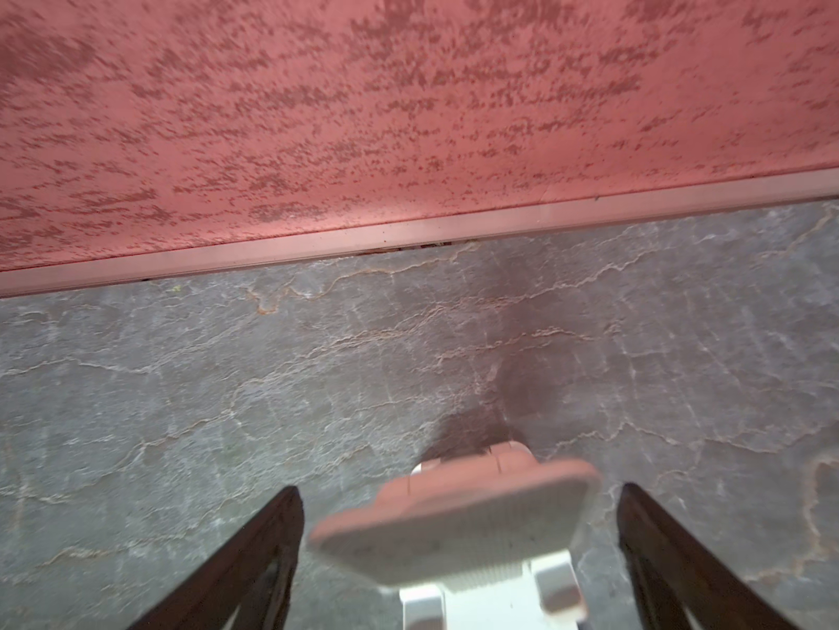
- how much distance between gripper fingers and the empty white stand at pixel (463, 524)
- 1.7 cm
